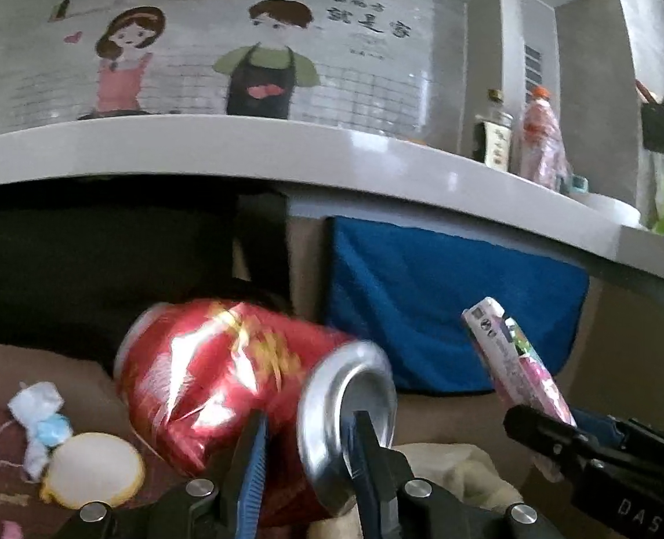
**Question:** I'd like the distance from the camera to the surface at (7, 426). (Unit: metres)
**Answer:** Measured from the camera, the surface at (7, 426) is 0.260 metres away.

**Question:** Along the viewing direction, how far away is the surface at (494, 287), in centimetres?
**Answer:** The camera is separated from the surface at (494, 287) by 35.9 centimetres.

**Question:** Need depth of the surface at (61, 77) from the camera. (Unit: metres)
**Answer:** In camera coordinates, the surface at (61, 77) has a depth of 0.672 metres.

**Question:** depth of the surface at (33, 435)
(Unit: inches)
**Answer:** The distance from the camera to the surface at (33, 435) is 9.4 inches.

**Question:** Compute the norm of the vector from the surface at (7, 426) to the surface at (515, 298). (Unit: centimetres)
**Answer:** From the surface at (7, 426) to the surface at (515, 298) it is 62.2 centimetres.

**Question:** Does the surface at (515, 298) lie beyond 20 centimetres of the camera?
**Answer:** yes

